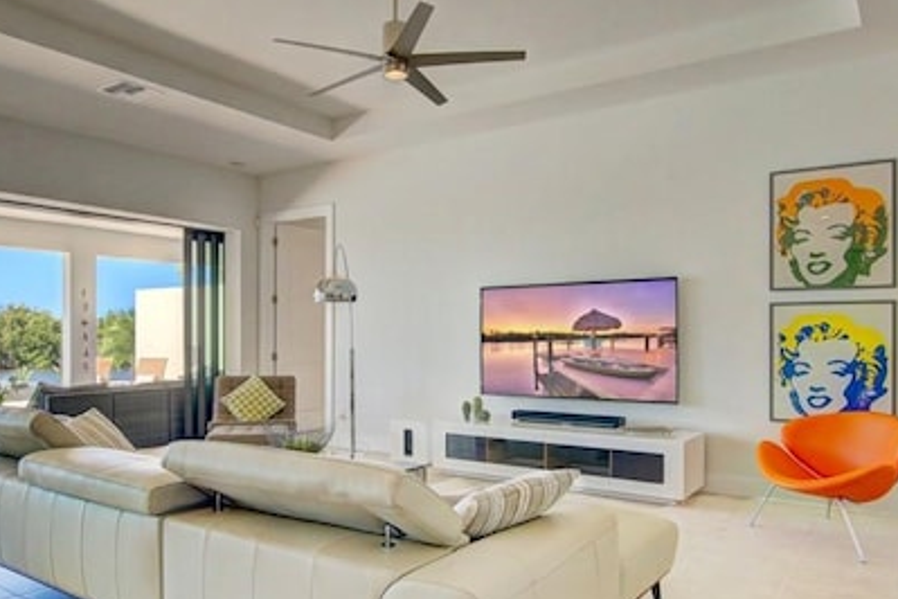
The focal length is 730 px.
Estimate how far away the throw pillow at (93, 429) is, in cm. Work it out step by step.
Edge pixels: (60, 417), (134, 451)
True span ≈ 37.9 cm
Apparent span = √((134 − 60)² + (451 − 417)²) = 81 px
Depth = focal length × true span ÷ apparent span = 730 × 37.9 ÷ 81 = 341.6 cm
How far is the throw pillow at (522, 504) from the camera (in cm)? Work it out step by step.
Edge pixels: (457, 515), (577, 473)
True span ≈ 39.0 cm
Apparent span = √((577 − 457)² + (515 − 473)²) = 127 px
Depth = focal length × true span ÷ apparent span = 730 × 39.0 ÷ 127 = 224.2 cm
